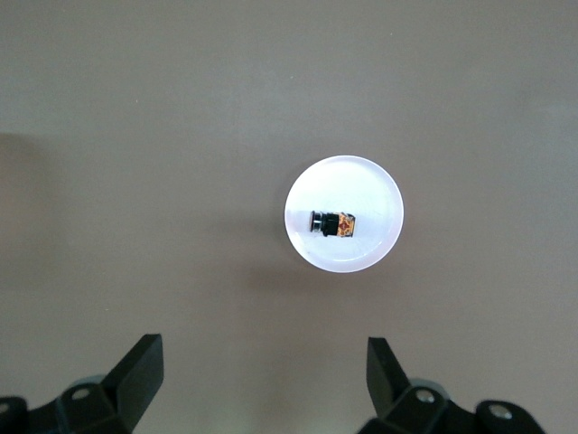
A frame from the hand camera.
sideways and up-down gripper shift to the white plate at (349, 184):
10.8 centimetres to the right, 6.7 centimetres up
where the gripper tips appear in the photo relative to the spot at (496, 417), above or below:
above
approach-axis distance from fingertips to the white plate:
40.0 centimetres
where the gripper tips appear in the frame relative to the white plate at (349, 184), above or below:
below
